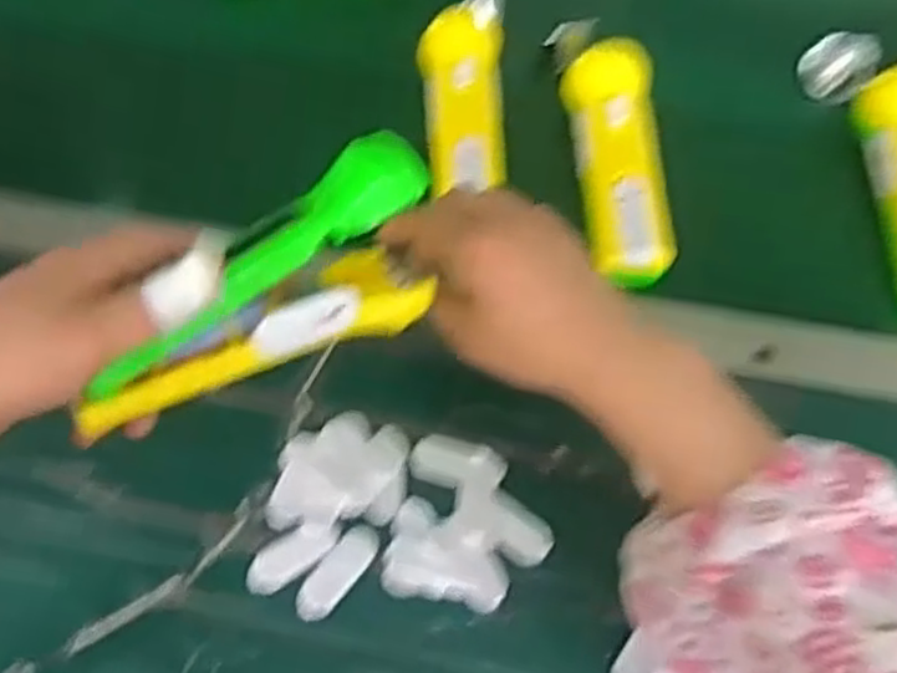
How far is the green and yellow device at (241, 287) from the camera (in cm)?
39.0
